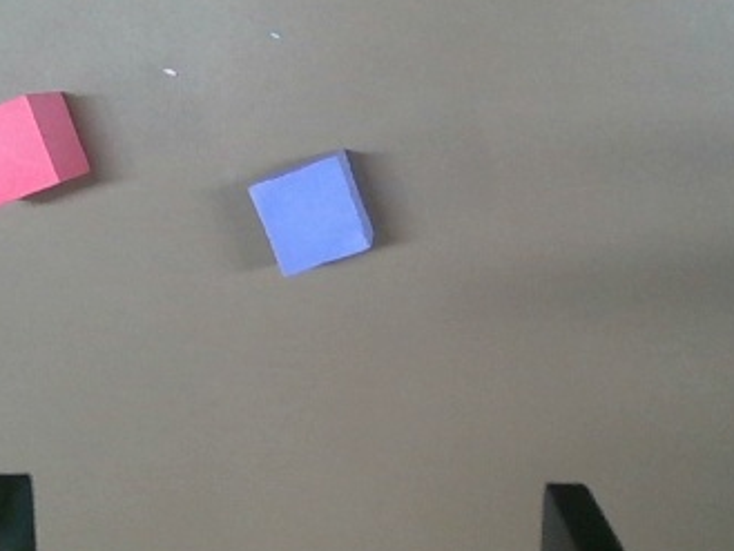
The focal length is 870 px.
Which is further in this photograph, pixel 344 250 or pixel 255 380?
pixel 255 380

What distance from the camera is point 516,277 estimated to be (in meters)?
0.604

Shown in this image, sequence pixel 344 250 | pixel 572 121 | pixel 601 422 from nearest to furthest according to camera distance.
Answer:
pixel 344 250 → pixel 572 121 → pixel 601 422

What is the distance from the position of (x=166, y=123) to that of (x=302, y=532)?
313mm

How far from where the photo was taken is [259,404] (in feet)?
2.073

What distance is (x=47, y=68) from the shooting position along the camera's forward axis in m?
0.582

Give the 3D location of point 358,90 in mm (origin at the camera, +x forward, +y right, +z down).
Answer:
(578, -6, -126)

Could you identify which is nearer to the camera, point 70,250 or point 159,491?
point 70,250

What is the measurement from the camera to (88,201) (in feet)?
1.977

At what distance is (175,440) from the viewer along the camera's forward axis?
2.102 ft

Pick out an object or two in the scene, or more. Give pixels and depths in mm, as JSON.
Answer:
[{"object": "red block", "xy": [16, 148], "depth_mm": 537}]

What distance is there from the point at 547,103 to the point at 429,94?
7.9 centimetres

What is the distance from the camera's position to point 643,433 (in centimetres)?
62.6

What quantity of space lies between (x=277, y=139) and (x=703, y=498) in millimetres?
395

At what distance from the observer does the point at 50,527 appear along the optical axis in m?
0.660

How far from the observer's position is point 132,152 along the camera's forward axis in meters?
0.593

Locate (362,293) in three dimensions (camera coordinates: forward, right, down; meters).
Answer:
(0.610, -0.004, 0.011)

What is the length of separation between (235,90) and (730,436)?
422 millimetres
